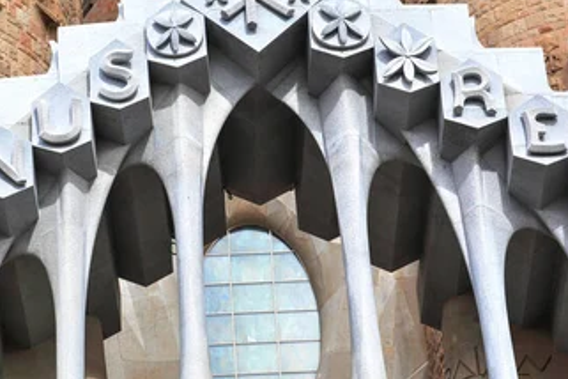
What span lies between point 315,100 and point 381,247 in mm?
1299

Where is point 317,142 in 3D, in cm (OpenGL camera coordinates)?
(26, 36, -2829)

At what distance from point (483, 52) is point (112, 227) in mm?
3155

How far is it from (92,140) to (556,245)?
11.7ft

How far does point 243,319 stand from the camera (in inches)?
1305

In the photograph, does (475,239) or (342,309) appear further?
(342,309)

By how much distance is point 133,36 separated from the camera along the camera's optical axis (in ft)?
93.1

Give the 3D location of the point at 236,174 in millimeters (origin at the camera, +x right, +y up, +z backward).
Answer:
(-372, 117, -28936)

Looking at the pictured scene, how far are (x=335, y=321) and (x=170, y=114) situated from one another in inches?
189

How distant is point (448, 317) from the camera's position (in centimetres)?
2890

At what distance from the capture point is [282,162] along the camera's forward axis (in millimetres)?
28972

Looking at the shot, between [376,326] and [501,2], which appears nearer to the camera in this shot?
[376,326]

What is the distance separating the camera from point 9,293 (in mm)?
27992

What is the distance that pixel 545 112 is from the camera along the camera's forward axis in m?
27.7

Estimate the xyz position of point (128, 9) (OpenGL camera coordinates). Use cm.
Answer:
(-120, 139, -2871)

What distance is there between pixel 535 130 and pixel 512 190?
488mm

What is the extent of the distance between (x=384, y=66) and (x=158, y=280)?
10.5 feet

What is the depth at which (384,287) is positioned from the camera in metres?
32.5

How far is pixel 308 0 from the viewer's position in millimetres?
28417

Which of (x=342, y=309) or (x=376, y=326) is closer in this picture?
(x=376, y=326)

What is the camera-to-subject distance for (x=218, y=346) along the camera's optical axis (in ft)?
108
